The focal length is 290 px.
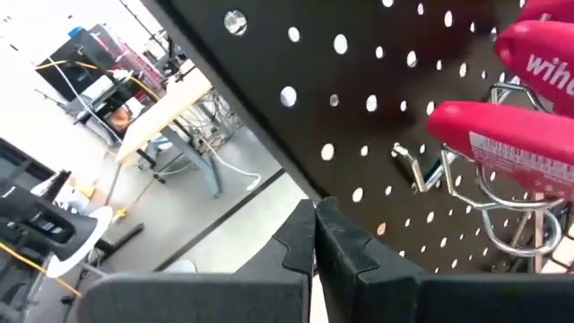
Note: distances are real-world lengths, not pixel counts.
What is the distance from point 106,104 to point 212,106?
967 mm

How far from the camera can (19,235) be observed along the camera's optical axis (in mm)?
1469

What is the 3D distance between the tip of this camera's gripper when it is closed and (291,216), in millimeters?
23

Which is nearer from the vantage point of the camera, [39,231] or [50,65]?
[39,231]

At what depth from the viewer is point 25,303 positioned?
2.169 meters

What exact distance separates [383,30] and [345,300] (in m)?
0.104

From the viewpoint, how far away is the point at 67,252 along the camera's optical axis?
1.381 metres

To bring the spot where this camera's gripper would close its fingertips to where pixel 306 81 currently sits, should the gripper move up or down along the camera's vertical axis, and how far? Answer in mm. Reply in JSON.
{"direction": "up", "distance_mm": 49}

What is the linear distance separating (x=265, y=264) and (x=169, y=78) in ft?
10.072

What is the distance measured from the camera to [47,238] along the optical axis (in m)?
1.367

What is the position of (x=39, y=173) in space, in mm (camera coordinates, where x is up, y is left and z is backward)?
(-141, 3659, -4210)

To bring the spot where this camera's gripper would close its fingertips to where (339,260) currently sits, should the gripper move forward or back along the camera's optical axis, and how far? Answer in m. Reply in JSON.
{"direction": "back", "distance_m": 0.038}

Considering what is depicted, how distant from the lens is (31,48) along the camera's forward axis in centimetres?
291.1

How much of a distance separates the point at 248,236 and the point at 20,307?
1886 millimetres

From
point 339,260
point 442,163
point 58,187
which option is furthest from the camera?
point 58,187

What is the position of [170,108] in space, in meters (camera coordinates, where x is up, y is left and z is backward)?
(0.395, 0.834, -2.049)

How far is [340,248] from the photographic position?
0.070m

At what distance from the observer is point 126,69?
2.502 metres

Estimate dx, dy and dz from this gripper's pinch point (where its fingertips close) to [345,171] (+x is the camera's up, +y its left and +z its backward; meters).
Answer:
(0.016, -0.015, -0.018)

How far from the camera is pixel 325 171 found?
0.397ft

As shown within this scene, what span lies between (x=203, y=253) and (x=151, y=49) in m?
2.007

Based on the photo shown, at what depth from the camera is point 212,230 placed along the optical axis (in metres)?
2.034

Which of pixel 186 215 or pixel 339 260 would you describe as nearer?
pixel 339 260

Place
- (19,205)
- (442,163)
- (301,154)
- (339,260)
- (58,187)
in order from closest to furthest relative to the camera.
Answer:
1. (339,260)
2. (301,154)
3. (442,163)
4. (19,205)
5. (58,187)

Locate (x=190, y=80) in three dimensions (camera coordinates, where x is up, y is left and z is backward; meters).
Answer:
(0.665, 0.780, -2.303)

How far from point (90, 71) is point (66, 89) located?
0.254 m

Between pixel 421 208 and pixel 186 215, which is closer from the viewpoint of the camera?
pixel 421 208
